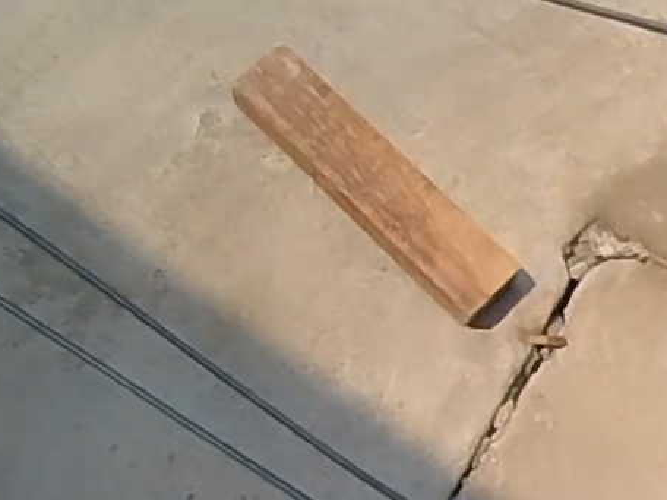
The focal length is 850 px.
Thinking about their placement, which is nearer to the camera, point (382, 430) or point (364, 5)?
point (382, 430)

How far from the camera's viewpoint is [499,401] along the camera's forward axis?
2.794 feet

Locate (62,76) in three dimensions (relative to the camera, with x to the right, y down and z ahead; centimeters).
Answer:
(-30.7, -19.6, 96.4)

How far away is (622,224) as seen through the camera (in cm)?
90.2

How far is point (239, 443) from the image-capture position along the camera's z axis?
0.83m

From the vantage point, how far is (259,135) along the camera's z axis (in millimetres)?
937

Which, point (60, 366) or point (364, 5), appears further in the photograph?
point (364, 5)

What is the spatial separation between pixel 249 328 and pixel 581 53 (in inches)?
19.17

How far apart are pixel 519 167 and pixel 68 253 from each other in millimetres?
490

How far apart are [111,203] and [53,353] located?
0.17 m

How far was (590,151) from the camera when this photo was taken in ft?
3.04

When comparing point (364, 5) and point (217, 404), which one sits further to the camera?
point (364, 5)

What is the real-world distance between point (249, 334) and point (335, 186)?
17.4 centimetres

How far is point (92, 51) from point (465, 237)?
0.48m

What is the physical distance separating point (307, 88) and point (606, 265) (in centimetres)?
36.4

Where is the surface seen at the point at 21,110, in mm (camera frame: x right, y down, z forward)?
(-348, -156, 949)

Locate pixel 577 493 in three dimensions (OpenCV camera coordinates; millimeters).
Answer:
(236, 236, 828)

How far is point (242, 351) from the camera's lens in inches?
33.97

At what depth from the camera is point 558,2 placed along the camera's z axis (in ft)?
3.27

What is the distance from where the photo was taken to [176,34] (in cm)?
96.9

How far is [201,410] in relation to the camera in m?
0.84
